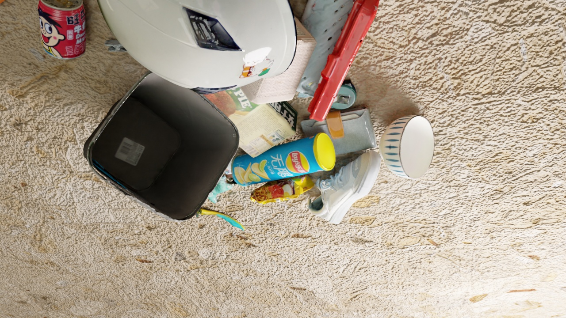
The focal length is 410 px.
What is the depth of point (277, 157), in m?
0.769
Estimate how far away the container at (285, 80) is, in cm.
62.2
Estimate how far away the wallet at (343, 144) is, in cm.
78.3
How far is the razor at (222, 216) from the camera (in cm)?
102.8
